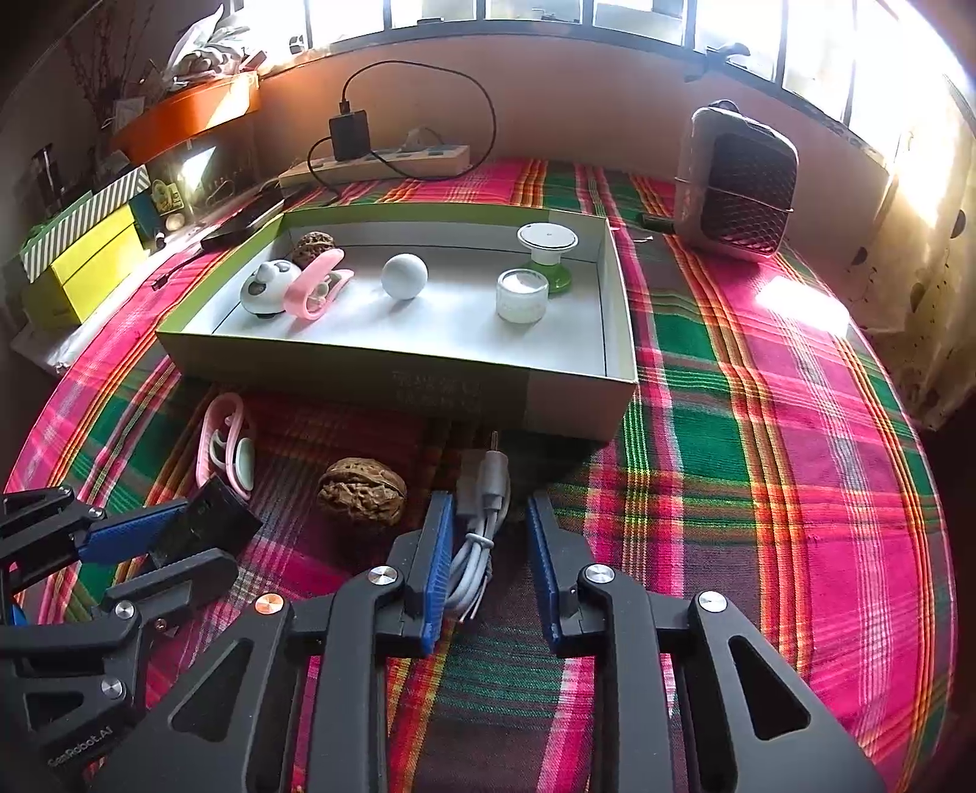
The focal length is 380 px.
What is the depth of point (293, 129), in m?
0.431
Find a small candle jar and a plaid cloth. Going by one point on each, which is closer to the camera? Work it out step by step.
Small candle jar: at (520, 293), depth ~ 18.0 cm
Plaid cloth: at (764, 472), depth ~ 13.6 cm
Compare the depths: 13.6 < 18.0
Closer: plaid cloth
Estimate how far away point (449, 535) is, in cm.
9.6
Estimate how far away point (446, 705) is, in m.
0.087
